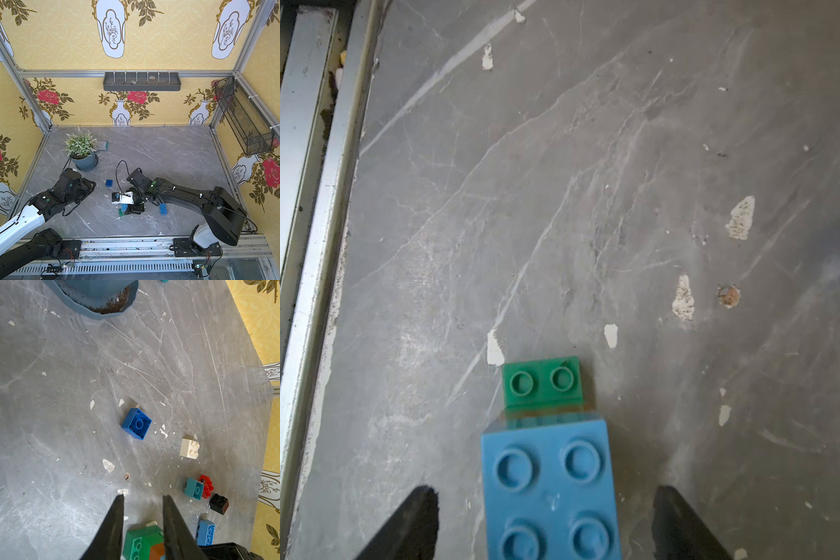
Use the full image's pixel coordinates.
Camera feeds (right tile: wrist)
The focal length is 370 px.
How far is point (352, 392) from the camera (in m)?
0.169
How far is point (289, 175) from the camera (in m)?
0.183
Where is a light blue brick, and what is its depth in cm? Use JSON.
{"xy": [549, 503], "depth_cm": 8.8}
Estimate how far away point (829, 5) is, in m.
0.201
